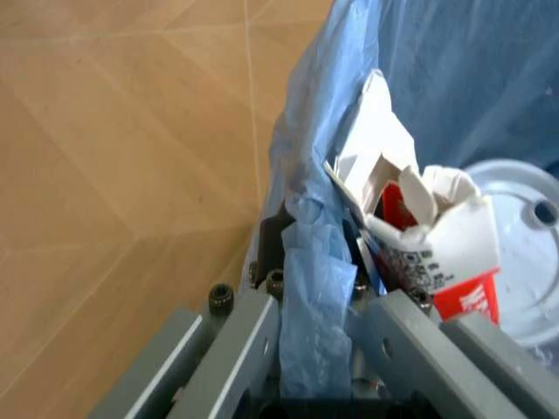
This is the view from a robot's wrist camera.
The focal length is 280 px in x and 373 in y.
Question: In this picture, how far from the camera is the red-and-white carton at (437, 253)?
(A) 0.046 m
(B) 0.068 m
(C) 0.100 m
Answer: (C)

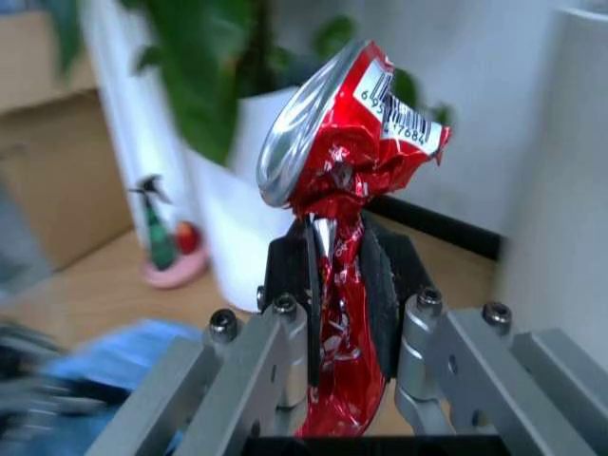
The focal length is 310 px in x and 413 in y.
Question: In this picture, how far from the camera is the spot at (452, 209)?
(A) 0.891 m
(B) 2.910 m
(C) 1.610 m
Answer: (A)

